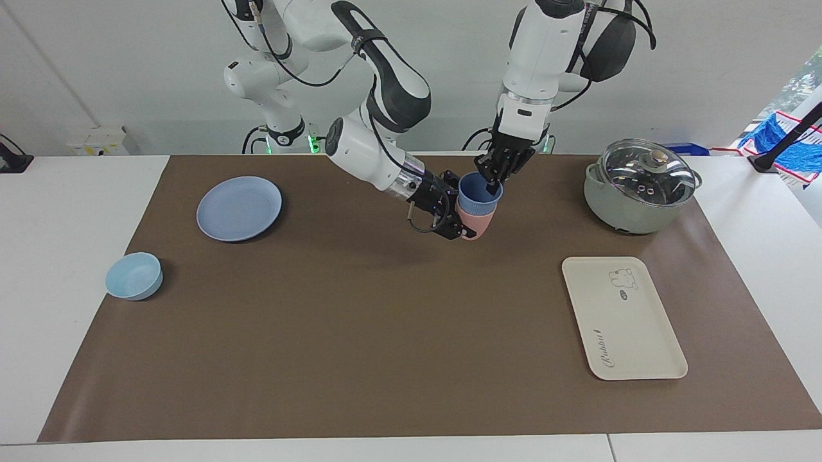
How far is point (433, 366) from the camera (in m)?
0.867
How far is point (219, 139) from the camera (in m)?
1.947
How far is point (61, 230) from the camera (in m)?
1.051
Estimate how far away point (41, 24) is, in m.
1.470
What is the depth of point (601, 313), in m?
0.939
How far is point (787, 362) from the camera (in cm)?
89.0
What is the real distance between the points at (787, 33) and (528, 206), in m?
1.516
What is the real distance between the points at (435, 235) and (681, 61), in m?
1.495
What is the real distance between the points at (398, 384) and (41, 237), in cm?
101.4
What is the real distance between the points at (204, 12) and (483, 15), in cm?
104.6
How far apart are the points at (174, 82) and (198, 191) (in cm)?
85.9
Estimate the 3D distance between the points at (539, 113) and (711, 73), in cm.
173.2
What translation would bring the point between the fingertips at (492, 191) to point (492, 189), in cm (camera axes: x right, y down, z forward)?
-0.3, -0.2, -2.0
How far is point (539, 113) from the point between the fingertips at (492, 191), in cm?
22.3
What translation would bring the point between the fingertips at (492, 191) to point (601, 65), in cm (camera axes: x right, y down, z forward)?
12.7, -17.3, -19.3
